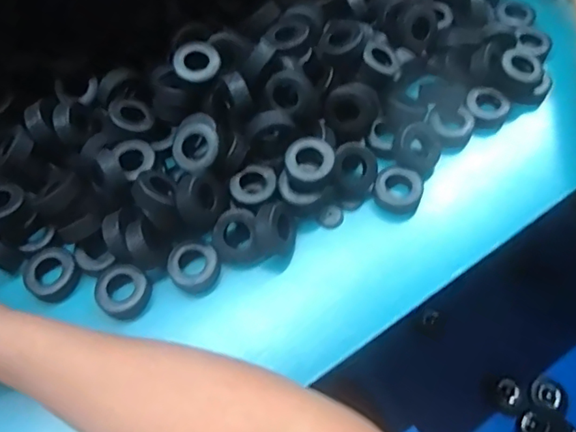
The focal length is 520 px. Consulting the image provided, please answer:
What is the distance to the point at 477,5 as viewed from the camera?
461 mm

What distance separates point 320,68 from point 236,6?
10.0 centimetres

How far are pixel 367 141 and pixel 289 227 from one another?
0.341 ft

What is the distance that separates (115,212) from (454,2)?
1.191 ft

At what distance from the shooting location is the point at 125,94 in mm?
408

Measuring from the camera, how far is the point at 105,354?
0.300 meters

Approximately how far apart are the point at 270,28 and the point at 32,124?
0.206 meters

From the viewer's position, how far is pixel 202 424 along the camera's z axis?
0.282m

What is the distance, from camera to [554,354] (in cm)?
63.3

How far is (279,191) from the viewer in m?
0.395

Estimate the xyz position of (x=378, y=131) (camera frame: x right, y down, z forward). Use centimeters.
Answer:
(7.6, -7.4, 44.2)

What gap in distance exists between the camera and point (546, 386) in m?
0.611

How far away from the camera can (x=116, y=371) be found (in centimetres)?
29.6

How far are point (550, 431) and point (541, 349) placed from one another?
9.0 cm

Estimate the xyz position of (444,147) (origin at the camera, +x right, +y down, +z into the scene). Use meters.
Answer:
(0.130, -0.060, 0.440)

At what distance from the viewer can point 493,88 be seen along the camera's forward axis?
456mm

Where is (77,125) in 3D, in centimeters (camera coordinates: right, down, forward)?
(-16.3, -7.2, 38.9)
